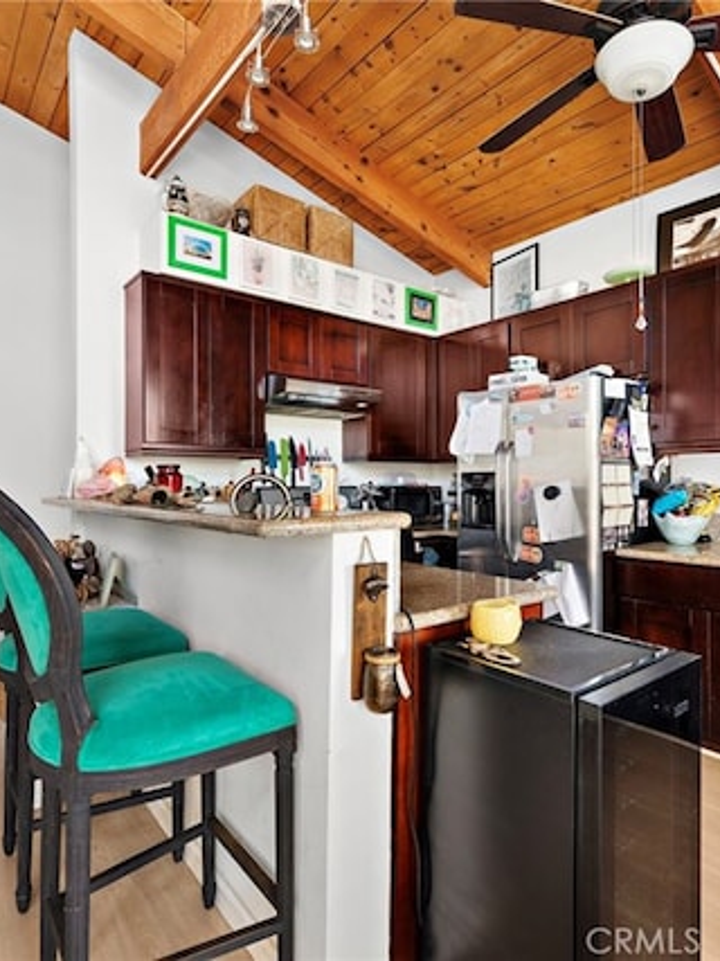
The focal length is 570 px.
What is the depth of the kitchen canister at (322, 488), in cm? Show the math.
Edge pixels: (323, 461), (324, 515)
Real span: about 11.7 cm
Span in pixels = sqrt((324 - 323)^2 + (515 - 461)^2) = 54 px
Distance from the camera = focal length * real span / span in pixels = 570 * 11.7 / 54 = 123.5 cm
